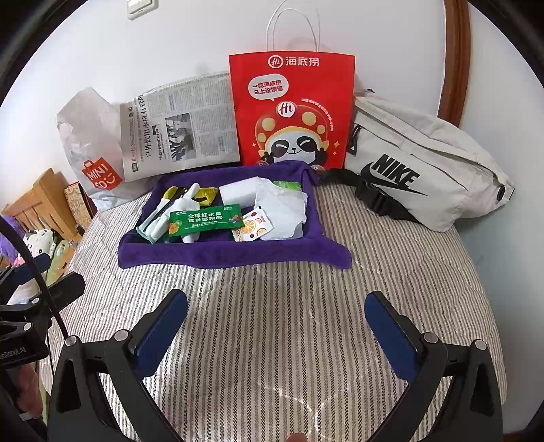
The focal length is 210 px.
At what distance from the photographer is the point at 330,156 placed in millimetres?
415

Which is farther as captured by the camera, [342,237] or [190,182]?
[190,182]

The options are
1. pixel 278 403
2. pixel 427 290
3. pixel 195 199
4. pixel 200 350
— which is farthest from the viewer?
pixel 195 199

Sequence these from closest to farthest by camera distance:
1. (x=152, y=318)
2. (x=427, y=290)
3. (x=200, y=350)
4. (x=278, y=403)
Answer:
(x=152, y=318) → (x=278, y=403) → (x=200, y=350) → (x=427, y=290)

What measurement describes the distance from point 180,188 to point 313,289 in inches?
13.02

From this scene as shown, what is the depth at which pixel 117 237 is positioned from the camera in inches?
14.25

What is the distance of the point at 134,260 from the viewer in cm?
30.5

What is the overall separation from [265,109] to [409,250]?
36.6 centimetres

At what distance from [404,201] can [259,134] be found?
0.311 meters

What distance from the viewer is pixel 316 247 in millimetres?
288

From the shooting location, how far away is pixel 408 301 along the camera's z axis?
0.247 metres

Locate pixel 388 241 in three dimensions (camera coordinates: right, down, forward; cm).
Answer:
(19.3, 1.8, 32.2)

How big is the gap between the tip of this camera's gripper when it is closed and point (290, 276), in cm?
16.4

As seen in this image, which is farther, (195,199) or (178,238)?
(195,199)

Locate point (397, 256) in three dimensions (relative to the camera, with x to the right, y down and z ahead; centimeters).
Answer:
(19.9, 4.2, 30.0)

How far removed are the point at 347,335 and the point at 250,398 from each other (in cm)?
14.1

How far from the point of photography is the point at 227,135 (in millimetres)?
385

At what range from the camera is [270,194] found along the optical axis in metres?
0.320

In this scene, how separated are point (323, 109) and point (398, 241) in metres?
0.276

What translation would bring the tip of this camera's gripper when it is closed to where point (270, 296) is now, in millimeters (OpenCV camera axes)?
(-9, 51, 142)

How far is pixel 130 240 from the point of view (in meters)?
0.304

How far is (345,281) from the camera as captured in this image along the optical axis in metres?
0.280

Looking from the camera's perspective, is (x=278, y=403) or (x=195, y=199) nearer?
(x=278, y=403)

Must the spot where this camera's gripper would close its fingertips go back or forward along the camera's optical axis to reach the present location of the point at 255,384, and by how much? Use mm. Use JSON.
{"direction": "forward", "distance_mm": 64}

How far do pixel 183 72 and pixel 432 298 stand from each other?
639 millimetres

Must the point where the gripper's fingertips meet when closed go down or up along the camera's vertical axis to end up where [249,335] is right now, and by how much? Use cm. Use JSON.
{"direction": "down", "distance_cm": 9.3}

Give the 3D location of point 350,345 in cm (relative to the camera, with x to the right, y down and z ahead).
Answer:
(9.1, 14.1, 21.9)
